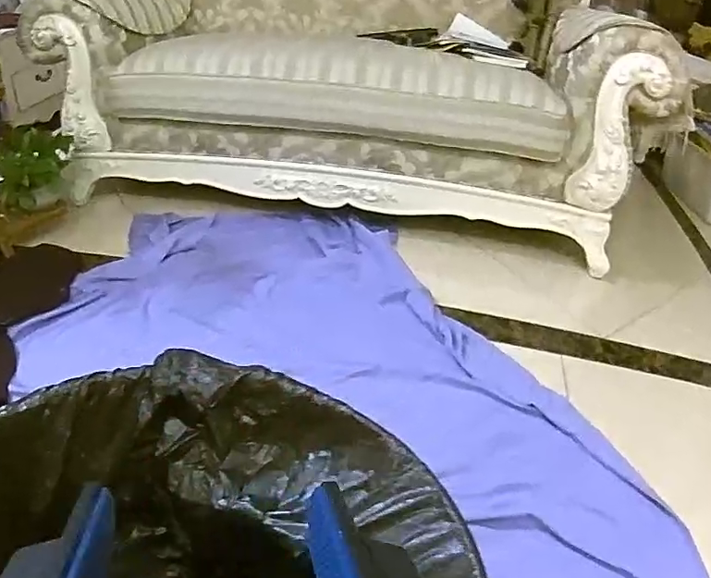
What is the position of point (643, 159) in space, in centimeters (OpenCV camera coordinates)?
(142.0, -64.2, 246.4)

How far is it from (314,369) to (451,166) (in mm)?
682

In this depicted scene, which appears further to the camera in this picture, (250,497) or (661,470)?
(661,470)

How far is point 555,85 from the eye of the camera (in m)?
1.44

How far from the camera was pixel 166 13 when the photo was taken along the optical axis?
67.18 inches

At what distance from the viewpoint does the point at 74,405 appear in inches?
10.52

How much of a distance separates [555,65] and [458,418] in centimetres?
105.4

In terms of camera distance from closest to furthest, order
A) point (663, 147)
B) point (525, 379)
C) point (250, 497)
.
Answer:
point (250, 497), point (525, 379), point (663, 147)

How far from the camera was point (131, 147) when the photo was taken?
1549 millimetres

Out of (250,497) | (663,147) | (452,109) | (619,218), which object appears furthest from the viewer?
(663,147)

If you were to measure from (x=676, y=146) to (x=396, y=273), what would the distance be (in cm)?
168.8

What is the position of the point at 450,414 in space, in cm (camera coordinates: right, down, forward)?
(18.2, 22.5, 103.3)

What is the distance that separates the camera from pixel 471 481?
2.995 ft

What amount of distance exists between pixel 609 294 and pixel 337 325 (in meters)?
0.79

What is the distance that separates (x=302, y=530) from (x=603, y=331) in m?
1.25

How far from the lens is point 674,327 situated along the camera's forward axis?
1382mm

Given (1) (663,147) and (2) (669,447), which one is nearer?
(2) (669,447)

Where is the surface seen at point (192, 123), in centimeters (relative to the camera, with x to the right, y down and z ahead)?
(-42.8, -46.6, 148.8)

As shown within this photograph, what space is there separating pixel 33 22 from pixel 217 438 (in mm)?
1643

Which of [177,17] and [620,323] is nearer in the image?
[620,323]

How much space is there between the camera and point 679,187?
218.9 cm

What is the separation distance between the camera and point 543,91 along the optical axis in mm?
1339

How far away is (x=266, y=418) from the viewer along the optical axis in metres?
0.29
